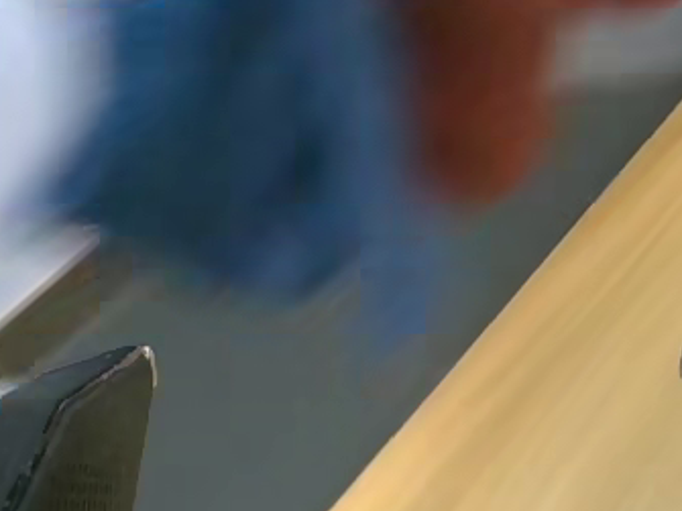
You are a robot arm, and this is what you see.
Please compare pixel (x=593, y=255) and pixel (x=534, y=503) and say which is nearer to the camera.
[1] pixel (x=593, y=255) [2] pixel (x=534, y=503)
[2]
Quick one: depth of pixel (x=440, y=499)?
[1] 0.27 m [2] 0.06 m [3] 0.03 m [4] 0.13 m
[1]
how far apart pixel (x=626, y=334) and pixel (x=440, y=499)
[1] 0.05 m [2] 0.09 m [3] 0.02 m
[2]
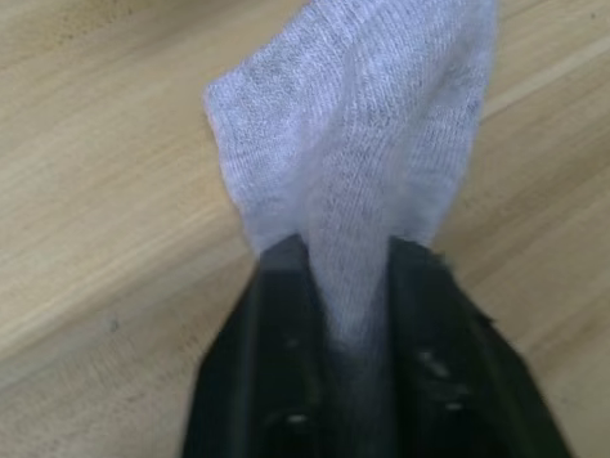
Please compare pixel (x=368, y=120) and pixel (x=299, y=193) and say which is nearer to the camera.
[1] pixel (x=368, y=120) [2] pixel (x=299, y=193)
[1]
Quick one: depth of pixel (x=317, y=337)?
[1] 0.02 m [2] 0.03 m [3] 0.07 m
[3]
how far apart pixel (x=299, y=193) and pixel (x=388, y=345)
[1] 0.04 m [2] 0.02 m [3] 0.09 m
[1]
